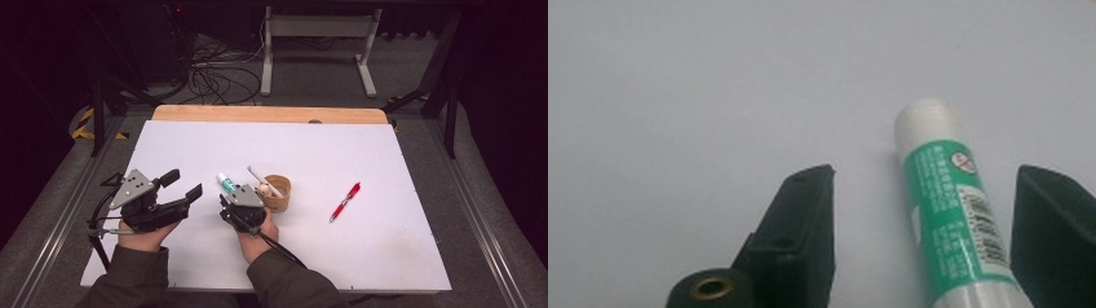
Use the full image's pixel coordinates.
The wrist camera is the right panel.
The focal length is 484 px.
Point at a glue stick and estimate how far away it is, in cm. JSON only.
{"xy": [957, 240], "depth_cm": 13.2}
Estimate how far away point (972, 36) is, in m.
0.278
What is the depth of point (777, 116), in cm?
20.8
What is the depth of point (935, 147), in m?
0.161
